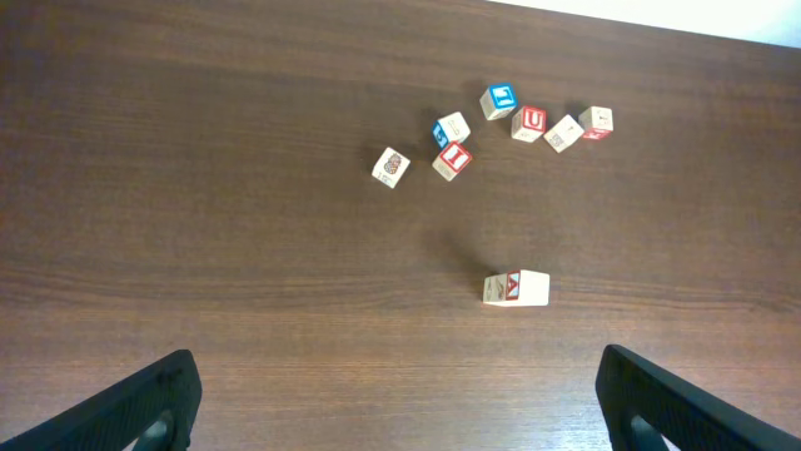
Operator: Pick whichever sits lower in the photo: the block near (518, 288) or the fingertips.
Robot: the fingertips
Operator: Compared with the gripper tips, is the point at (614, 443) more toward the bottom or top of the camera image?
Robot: bottom
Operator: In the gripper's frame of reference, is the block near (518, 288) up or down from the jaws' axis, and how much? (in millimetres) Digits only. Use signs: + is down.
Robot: 155
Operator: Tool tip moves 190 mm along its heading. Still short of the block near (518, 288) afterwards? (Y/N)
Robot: Y
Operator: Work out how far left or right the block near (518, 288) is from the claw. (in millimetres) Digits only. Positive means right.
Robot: 113
